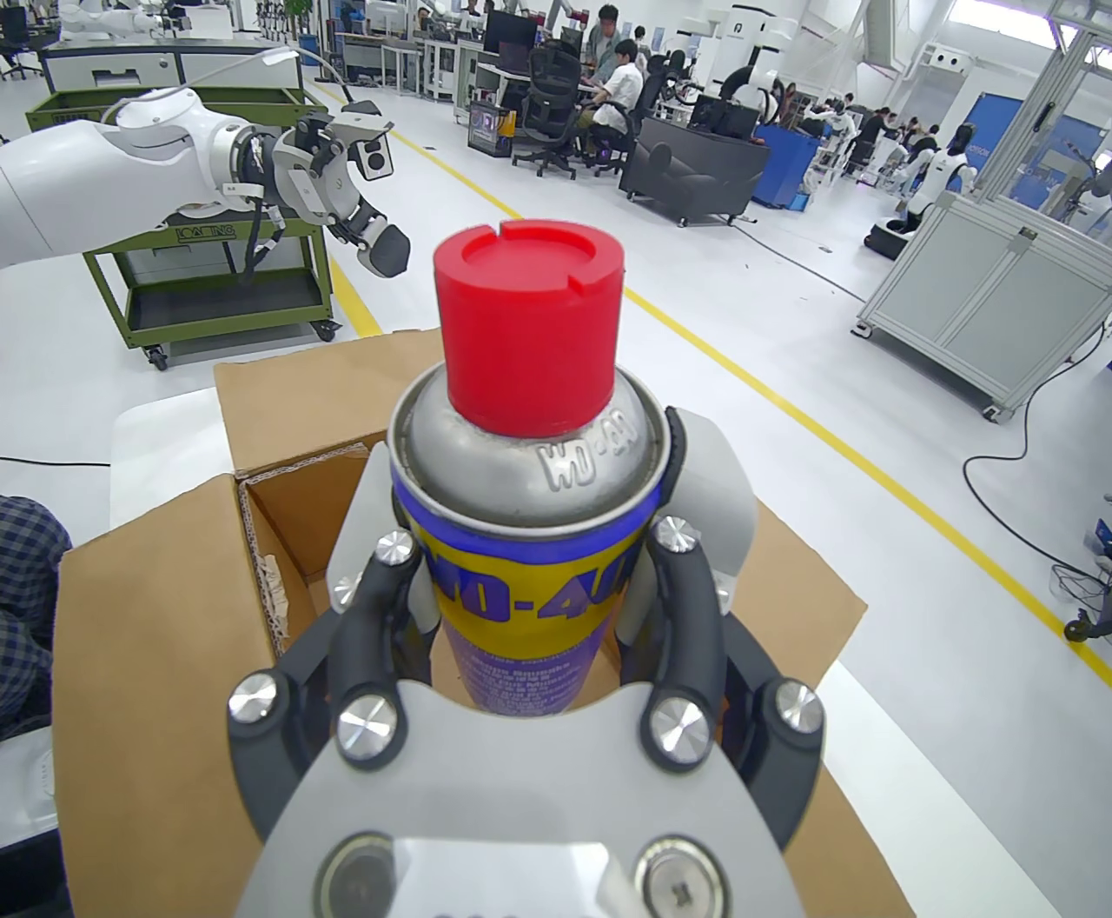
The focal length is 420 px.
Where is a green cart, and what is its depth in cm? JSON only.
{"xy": [218, 287], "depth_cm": 143.1}
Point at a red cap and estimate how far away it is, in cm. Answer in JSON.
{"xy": [530, 332], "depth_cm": 6.3}
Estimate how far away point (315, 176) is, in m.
0.342
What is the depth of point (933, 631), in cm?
113.9
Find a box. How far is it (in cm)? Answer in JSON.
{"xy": [158, 608], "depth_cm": 22.1}
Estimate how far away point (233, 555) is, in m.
0.240
